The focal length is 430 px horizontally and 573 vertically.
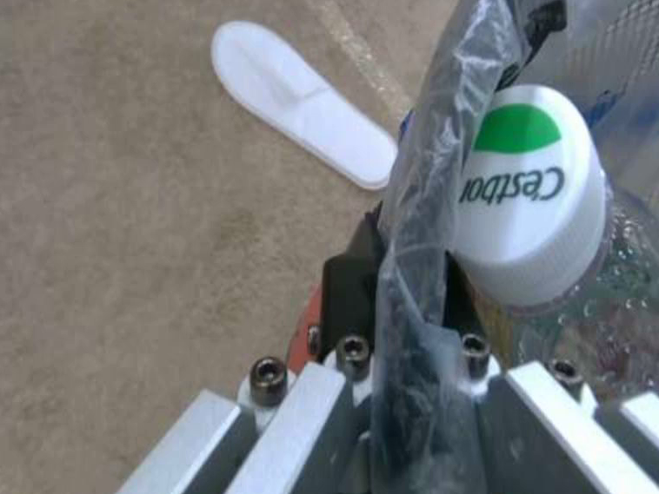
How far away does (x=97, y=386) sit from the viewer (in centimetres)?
39.1

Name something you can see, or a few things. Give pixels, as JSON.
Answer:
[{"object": "white cap", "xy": [529, 188]}]

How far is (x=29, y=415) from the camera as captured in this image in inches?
14.59

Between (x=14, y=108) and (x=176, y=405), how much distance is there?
1.031 feet

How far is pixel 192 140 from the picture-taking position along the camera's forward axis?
0.51 m

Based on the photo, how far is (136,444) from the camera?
380 millimetres

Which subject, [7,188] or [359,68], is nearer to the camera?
[7,188]

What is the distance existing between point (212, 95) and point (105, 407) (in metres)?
0.30

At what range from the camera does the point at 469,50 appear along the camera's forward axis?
0.11 m

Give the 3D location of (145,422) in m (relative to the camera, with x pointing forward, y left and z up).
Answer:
(0.388, 0.166, -0.120)

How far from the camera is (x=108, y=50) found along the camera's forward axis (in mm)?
534

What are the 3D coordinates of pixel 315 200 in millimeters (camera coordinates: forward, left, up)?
(520, 17, 42)

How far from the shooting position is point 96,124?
1.610 feet

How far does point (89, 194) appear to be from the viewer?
458 millimetres

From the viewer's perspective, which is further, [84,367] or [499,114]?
[84,367]

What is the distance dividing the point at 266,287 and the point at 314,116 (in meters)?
0.20

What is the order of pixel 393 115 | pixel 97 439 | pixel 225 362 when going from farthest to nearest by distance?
pixel 393 115 > pixel 225 362 > pixel 97 439

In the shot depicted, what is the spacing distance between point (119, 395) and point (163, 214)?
0.492 feet
